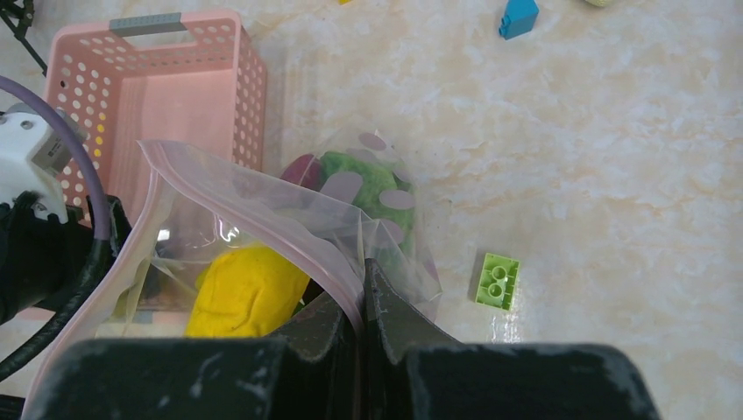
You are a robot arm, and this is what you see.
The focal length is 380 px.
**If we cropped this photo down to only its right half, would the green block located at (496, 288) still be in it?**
yes

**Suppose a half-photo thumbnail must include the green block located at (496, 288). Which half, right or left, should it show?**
right

